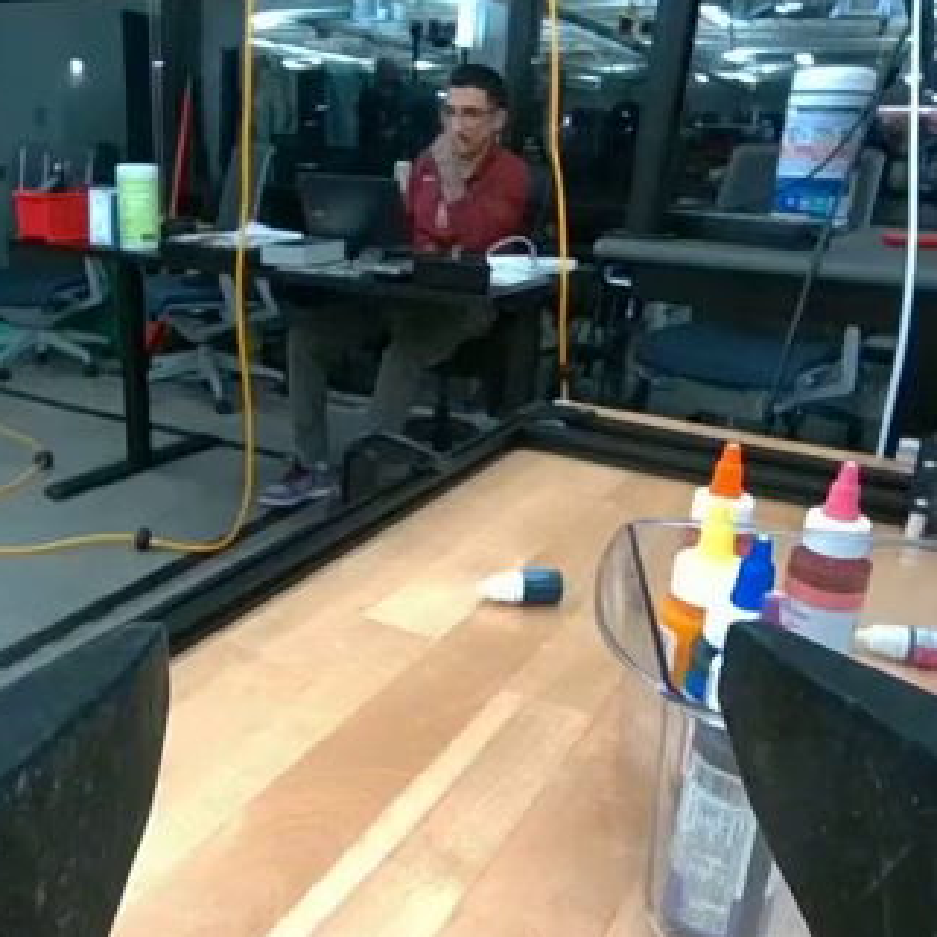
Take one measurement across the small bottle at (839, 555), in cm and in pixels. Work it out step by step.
Actual size ≈ 3.3 cm
Endpoints: (799, 545), (872, 563)
Apparent size = sqrt((872 - 799)^2 + (563 - 545)^2) = 75 px
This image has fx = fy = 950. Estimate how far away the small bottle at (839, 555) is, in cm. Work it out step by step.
Depth = focal length * actual size / apparent size = 950 * 3.3 / 75 = 41.8 cm
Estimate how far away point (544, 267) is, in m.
2.381
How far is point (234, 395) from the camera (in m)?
3.734
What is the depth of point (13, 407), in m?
3.869
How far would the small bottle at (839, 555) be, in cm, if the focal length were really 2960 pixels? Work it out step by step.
Depth = focal length * actual size / apparent size = 2960 * 3.3 / 75 = 130.2 cm
